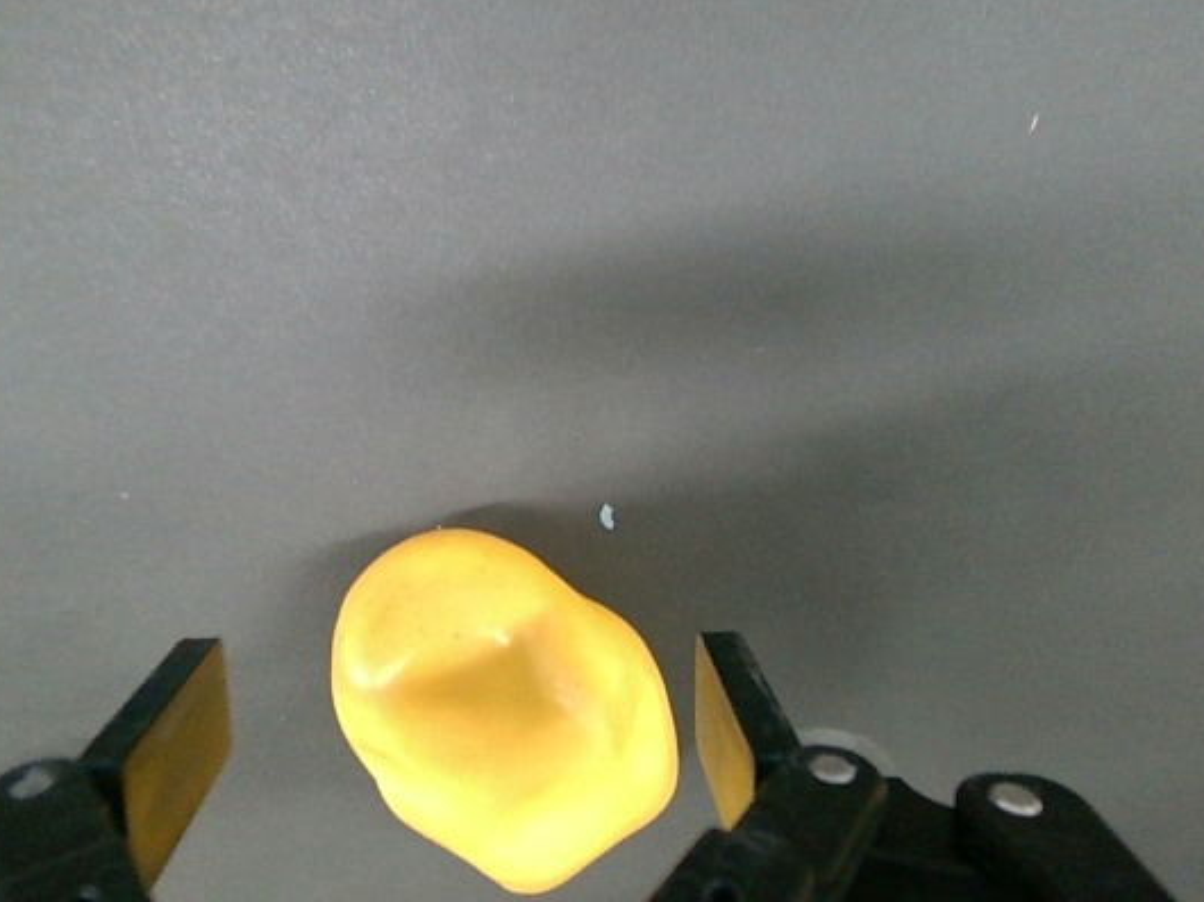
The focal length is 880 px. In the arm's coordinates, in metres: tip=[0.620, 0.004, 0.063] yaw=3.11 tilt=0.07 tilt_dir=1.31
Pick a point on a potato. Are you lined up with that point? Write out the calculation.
Potato: at (503, 732)
Where the gripper would land: (475, 630)
Gap right in the picture ≈ 0.006 m
Gap up in the picture ≈ -0.021 m
Picture right, in the arm's axes = (cos(yaw), sin(yaw)) = (cos(3.11), sin(3.11)) = (-1.000, 0.032)
Picture up, in the arm's axes = (-sin(yaw), cos(yaw)) = (-0.032, -1.000)
Move = gap right × picture right + gap up × picture up = 0.006 × (-1.000, 0.032) + (-0.021) × (-0.032, -1.000) = (-0.005, 0.021) m
New position = tip + move = (0.620, 0.004) + (-0.005, 0.021) = (0.615, 0.025) m
Length of the move = √((-0.005)² + 0.021²) = 0.022 m
Lined up (within 0.02 m)? 0.022 ≥ 0.02, so no
